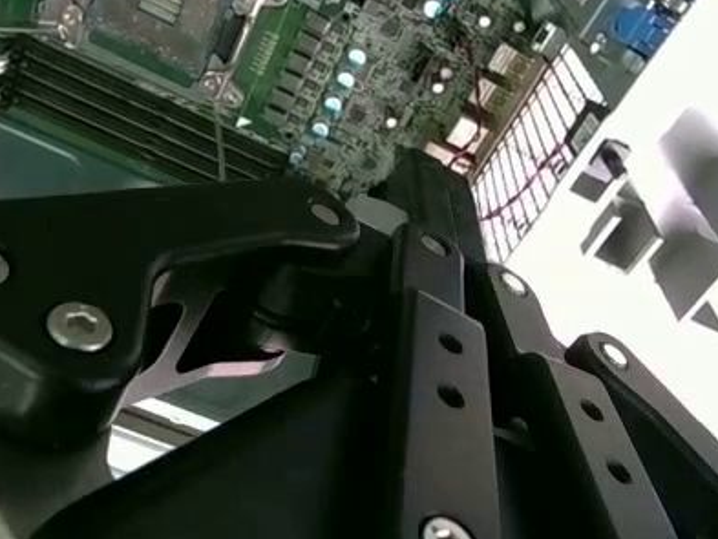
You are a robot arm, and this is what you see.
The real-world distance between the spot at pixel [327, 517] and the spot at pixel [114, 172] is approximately 0.34 m.
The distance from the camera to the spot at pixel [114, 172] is 0.38 m.
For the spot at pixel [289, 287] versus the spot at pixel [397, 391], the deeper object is the spot at pixel [289, 287].
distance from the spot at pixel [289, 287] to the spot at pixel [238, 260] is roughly 0.01 m
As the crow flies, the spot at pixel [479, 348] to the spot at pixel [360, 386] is 0.02 m.
